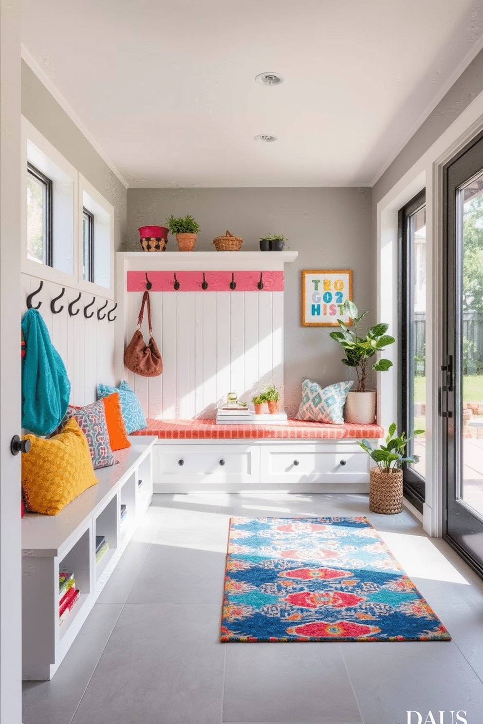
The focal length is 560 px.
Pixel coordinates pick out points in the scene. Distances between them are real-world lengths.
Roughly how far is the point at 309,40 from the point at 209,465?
3.00 m

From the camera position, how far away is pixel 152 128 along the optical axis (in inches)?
143

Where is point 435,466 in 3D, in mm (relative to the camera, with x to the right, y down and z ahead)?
(1177, 635, 3393)

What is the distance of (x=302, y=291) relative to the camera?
4.96 m

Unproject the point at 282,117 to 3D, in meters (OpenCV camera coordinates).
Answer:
(0.25, -1.52, 3.48)

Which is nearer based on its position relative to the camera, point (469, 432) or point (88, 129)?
point (469, 432)

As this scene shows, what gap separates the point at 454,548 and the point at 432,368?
3.42 feet

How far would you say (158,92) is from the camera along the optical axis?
10.2 feet

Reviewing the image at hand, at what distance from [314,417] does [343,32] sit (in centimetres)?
292

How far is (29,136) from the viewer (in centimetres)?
275

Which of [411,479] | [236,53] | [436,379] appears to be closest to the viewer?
[236,53]

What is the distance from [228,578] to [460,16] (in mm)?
2785

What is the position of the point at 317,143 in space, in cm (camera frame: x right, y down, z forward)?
(54, -154, 394)

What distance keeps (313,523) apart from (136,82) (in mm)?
2840

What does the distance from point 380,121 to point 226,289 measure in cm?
193

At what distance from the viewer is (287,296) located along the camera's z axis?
4.97 meters

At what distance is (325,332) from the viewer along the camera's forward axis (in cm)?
496

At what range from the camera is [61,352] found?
3.34 metres

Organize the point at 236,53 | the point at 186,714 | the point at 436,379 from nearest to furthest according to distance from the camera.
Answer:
the point at 186,714
the point at 236,53
the point at 436,379

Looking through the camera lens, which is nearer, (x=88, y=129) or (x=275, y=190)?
(x=88, y=129)

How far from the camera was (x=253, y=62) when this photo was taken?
2779mm

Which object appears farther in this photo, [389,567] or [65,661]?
[389,567]

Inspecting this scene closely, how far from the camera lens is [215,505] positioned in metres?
4.12
